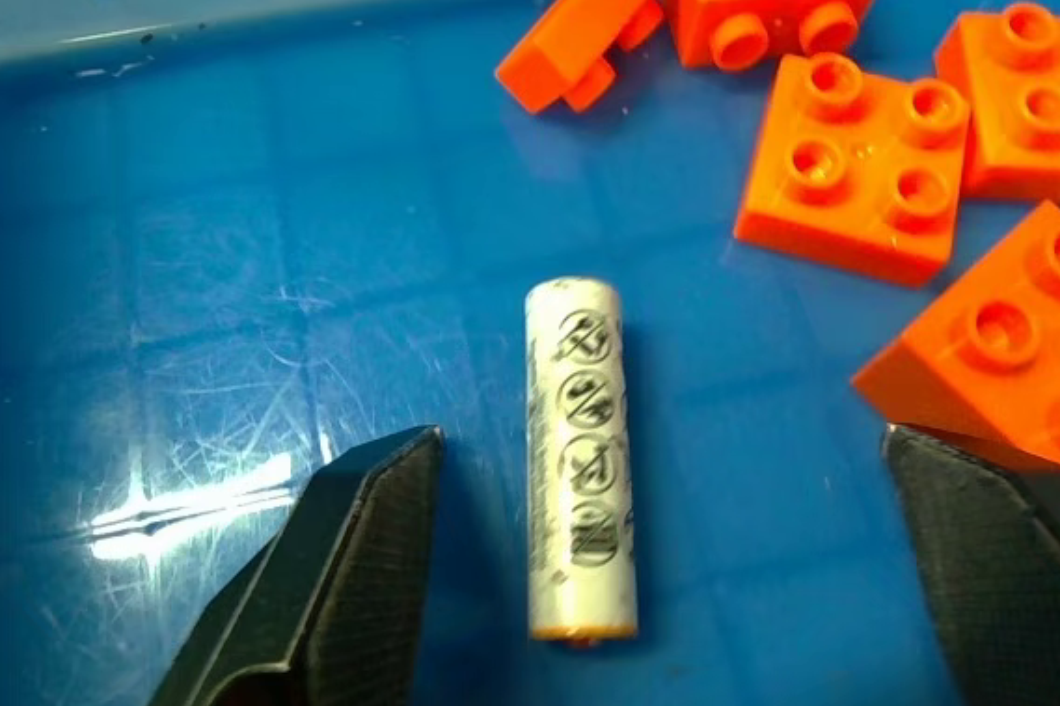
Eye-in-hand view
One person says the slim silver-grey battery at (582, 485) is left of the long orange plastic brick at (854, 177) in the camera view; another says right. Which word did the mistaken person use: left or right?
right
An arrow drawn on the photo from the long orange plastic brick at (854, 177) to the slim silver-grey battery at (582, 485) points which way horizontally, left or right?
left
